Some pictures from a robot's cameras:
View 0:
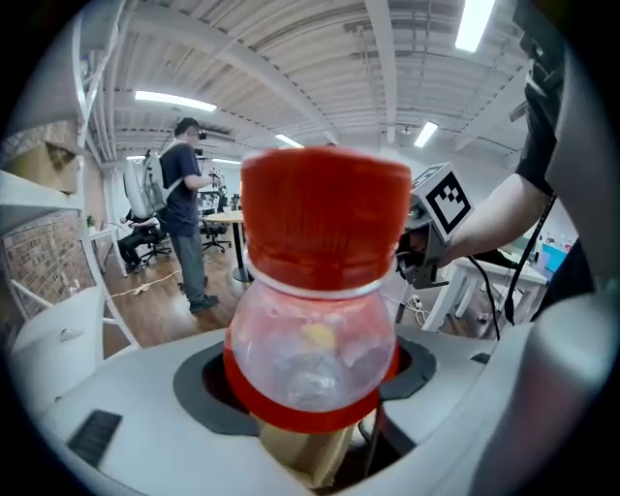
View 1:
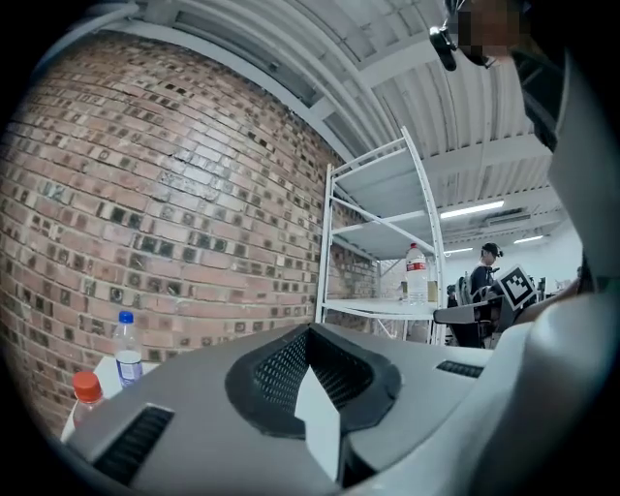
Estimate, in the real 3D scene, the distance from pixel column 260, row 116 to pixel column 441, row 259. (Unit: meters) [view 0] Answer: Close to 4.2 meters.
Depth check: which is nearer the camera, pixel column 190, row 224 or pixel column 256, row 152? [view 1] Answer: Pixel column 190, row 224 is closest.
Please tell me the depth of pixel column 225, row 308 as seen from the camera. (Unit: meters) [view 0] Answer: I'd estimate 1.1 meters.
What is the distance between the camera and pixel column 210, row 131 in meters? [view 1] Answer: I'd say 0.5 meters.
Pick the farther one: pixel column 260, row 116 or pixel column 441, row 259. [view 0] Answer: Pixel column 260, row 116, it's more distant.
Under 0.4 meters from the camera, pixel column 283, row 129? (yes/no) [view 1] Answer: No.
